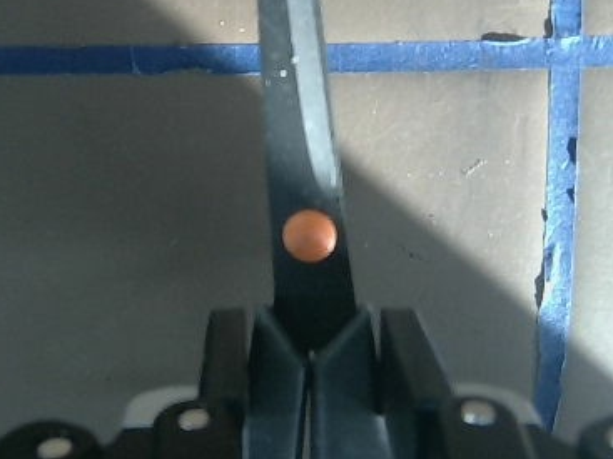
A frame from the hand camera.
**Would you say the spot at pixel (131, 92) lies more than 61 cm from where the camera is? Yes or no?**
no

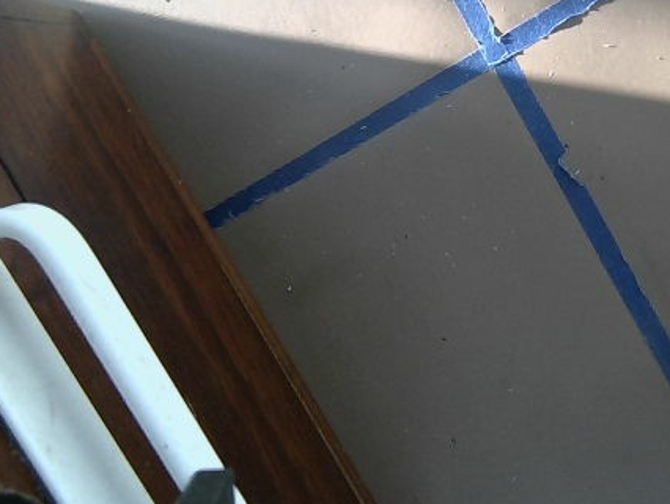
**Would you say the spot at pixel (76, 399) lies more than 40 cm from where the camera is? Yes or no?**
no

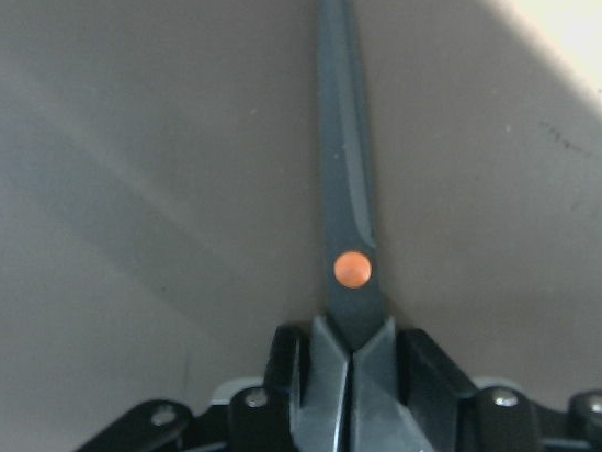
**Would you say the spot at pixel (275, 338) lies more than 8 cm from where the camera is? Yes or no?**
yes

